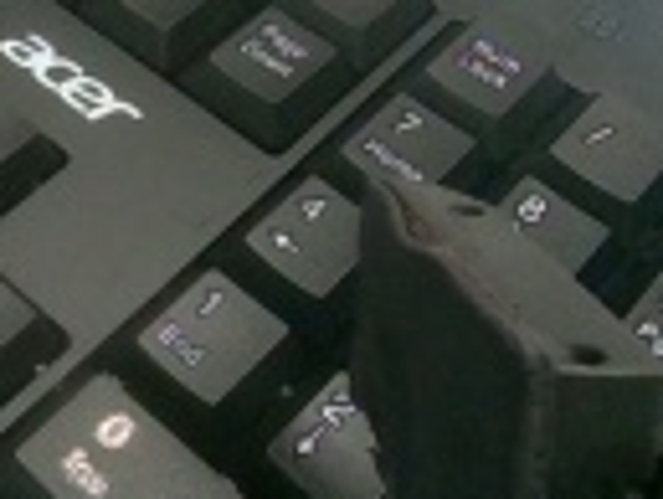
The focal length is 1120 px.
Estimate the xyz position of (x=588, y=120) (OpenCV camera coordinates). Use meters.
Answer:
(0.032, -0.017, 0.156)

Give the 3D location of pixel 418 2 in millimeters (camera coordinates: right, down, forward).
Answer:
(12, -35, 165)

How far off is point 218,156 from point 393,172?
0.022 m

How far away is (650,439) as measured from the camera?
0.253 ft

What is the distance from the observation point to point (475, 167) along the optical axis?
6.01 inches

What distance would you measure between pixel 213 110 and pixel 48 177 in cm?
2.5

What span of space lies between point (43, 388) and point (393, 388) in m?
0.048

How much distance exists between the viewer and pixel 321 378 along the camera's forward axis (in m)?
0.131

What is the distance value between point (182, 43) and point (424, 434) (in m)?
0.082

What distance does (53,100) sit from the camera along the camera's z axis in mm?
147

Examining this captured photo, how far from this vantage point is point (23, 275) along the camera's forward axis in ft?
0.432

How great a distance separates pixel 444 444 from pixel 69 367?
55 mm

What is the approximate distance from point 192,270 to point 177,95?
0.027 meters

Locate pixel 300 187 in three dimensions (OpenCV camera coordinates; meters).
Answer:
(-0.004, -0.008, 0.147)

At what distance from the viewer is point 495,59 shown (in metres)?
0.160

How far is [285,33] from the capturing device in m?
0.156

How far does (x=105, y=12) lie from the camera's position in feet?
0.510

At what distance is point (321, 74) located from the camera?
153 mm
